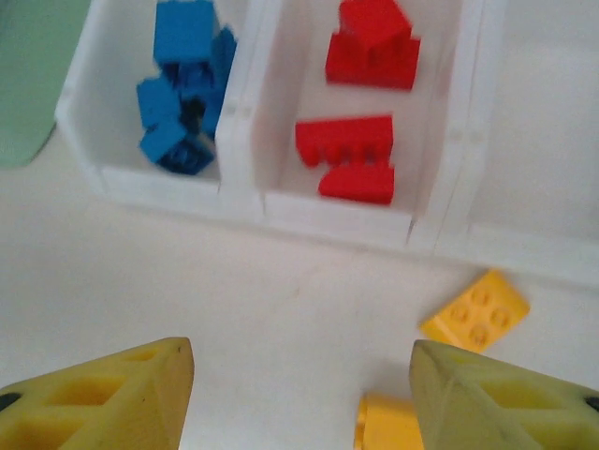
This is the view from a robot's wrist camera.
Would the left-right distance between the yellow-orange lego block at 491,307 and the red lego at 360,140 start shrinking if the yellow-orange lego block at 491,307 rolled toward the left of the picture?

yes

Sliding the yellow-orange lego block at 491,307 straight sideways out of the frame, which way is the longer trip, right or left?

left

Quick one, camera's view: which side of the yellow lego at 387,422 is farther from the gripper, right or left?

right

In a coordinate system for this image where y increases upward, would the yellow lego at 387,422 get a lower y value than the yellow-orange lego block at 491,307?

yes

